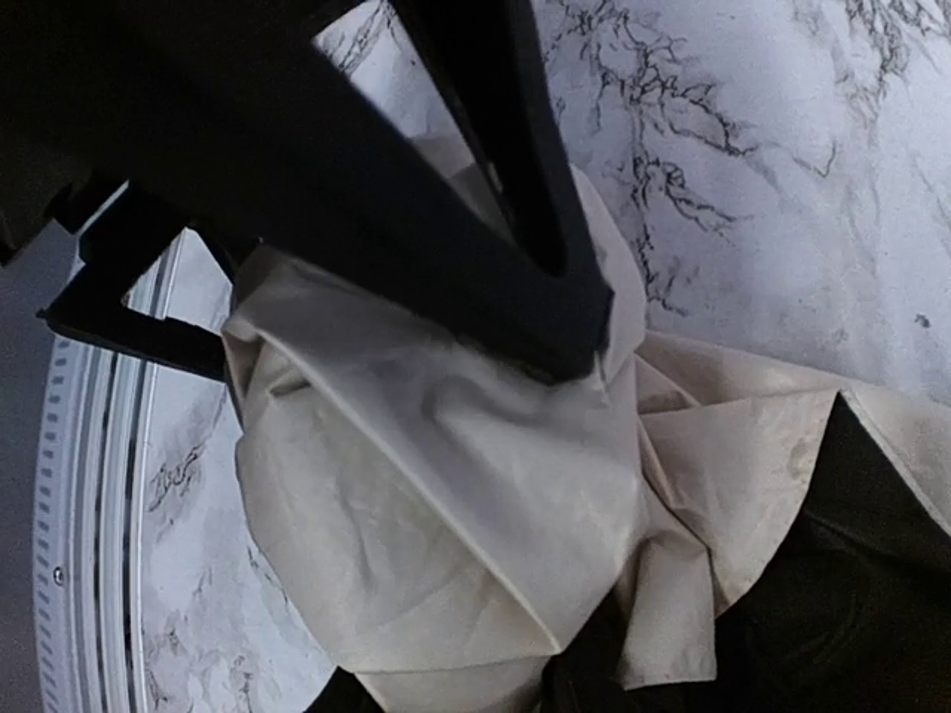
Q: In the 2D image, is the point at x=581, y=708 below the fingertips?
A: Yep
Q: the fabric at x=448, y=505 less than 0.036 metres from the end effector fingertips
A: Nope
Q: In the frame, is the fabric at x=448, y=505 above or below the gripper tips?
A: Above
